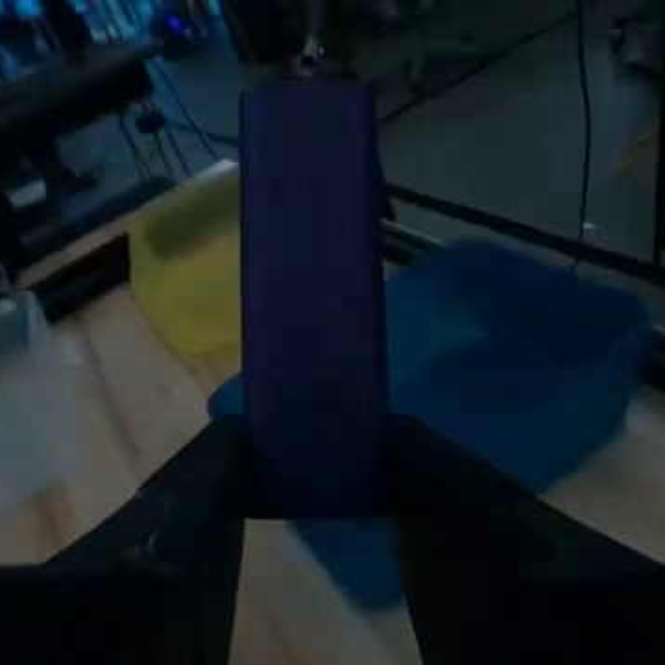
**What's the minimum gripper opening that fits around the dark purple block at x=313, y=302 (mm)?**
around 23 mm

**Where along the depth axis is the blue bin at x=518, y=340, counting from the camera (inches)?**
around 14 in

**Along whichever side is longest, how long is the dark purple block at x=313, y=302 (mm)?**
around 73 mm

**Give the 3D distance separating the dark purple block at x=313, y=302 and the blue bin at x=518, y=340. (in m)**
around 0.29 m

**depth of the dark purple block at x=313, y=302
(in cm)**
around 10 cm

